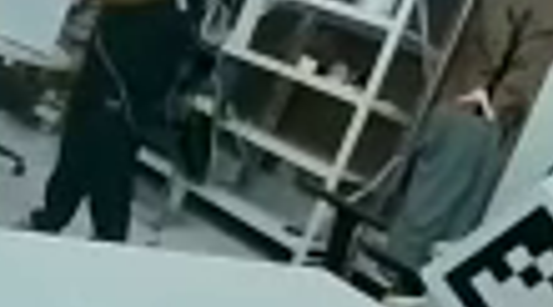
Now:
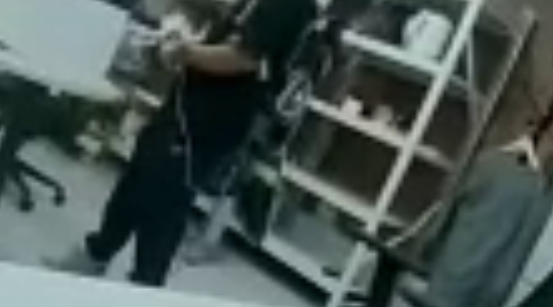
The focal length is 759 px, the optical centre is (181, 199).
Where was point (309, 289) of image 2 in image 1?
[271, 247]
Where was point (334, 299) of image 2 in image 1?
[297, 256]
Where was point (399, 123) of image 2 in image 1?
[355, 79]
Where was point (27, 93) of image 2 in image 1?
out of view
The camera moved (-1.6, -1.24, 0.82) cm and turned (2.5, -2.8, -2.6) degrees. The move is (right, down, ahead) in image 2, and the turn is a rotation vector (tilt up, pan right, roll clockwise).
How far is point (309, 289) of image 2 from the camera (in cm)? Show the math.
Same point in image 1: (271, 247)
Lens distortion: small
Without the rotation = (271, 247) rotated by (-2.5, 2.8, 2.6) degrees = (306, 286)
Parallax in x = 306 - 309 = -3 px, too small to triangulate
Depth by eye ≈ 409.6 cm
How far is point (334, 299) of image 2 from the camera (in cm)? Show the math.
Same point in image 1: (297, 256)
Lens distortion: small
Without the rotation = (297, 256) rotated by (-2.5, 2.8, 2.6) degrees = (332, 296)
Parallax in y = 296 - 299 = -3 px, too small to triangulate
Depth by eye ≈ 387.8 cm
